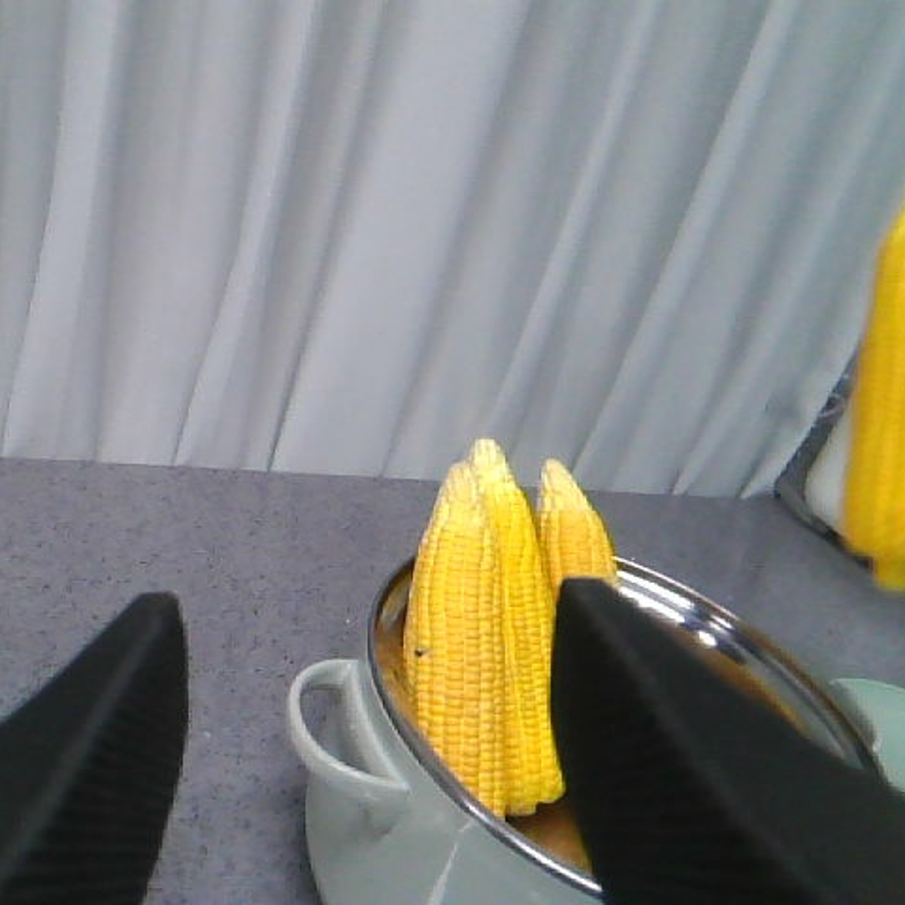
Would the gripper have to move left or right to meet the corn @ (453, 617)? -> right
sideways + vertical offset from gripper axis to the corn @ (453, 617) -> 43 millimeters to the right; 167 millimeters down
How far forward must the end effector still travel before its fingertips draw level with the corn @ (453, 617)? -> 254 millimeters
